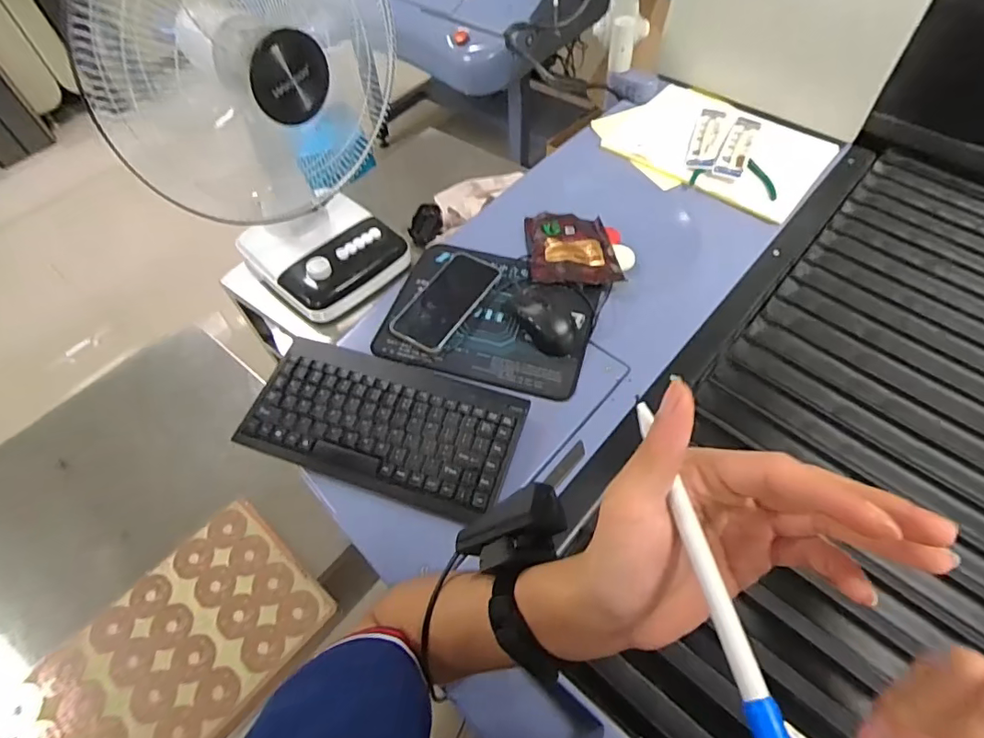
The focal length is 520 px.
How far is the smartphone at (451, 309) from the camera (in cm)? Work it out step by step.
Edges: (481, 259), (409, 343)
True span parallel to the image plane ≈ 14.5 cm
Span in the image = √((481 - 409)² + (343 - 259)²) = 111 px
Depth = focal length · true span / span in the image = 520 · 14.5 / 111 = 67.9 cm
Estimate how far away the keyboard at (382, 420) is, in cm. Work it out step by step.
Edges: (265, 384), (507, 467)
True span parallel to the image plane ≈ 28.1 cm
Span in the image = √((507 - 265)² + (467 - 384)²) = 256 px
Depth = focal length · true span / span in the image = 520 · 28.1 / 256 = 57.1 cm
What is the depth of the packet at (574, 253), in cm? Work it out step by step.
Edges: (526, 250), (614, 250)
True span parallel to the image plane ≈ 12.4 cm
Span in the image = 614 - 526 = 88 px
Depth = focal length · true span / span in the image = 520 · 12.4 / 88 = 73.3 cm
